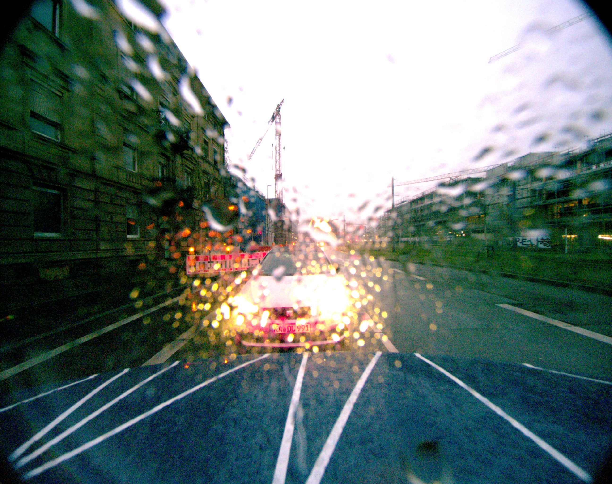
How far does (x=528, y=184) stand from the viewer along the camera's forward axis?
149 feet

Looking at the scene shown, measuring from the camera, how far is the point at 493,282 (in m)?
7.52

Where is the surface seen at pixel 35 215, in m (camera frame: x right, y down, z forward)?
(-9.70, -1.03, 7.67)

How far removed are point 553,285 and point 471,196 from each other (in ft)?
238

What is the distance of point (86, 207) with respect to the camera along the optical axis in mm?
9144

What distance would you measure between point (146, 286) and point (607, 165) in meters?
60.0

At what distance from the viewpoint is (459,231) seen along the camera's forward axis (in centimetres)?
6418

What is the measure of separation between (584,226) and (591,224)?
3.92 ft

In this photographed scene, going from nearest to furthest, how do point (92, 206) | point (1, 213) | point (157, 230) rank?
point (1, 213) → point (92, 206) → point (157, 230)

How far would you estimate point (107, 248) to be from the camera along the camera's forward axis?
32.8 ft

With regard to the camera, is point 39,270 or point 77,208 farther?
point 77,208

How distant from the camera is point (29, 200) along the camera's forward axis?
7.32 m

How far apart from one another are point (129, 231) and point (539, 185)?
215 ft

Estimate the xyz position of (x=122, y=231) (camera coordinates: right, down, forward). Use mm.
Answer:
(-9266, -645, 10802)

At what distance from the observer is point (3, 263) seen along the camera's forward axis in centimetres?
664

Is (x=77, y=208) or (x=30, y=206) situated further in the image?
(x=77, y=208)

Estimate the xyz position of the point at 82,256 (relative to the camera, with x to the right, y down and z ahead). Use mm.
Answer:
(-9378, 500, 8975)

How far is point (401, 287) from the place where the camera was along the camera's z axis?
24.0ft

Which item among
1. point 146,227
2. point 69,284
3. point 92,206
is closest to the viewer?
point 69,284

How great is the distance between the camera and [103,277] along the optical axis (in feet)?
31.6

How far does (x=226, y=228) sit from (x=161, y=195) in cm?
1181

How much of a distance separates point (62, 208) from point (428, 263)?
17739 mm
